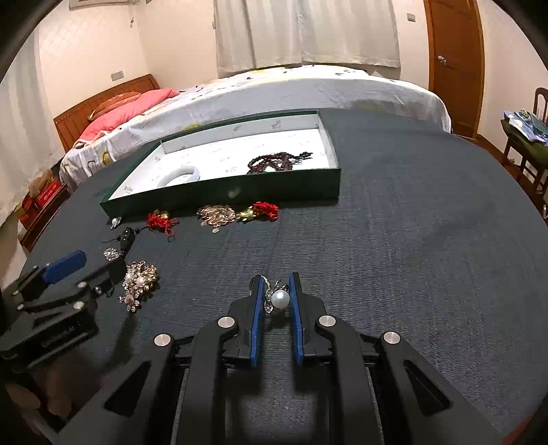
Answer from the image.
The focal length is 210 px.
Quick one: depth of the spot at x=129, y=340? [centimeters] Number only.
12.3

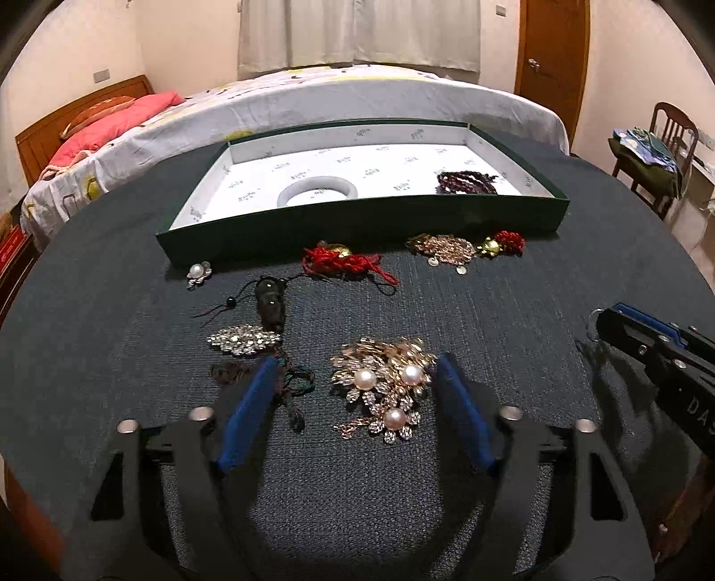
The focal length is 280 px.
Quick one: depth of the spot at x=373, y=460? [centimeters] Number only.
9.9

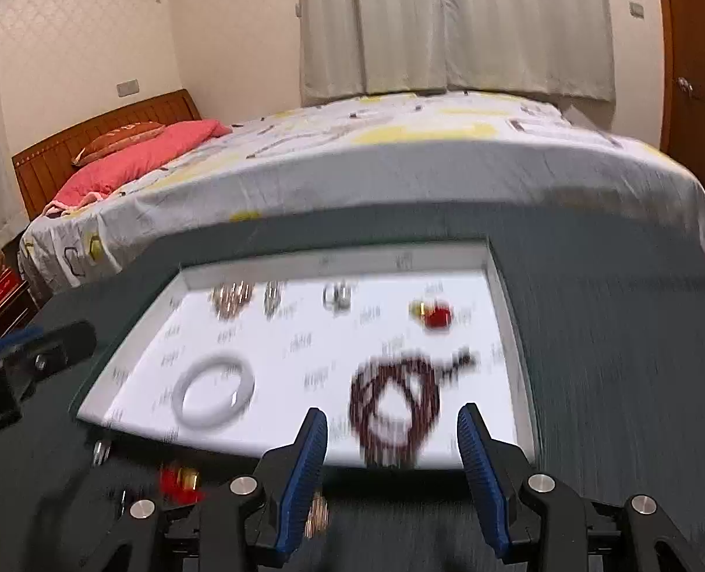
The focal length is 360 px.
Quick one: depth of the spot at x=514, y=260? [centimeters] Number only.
33.5

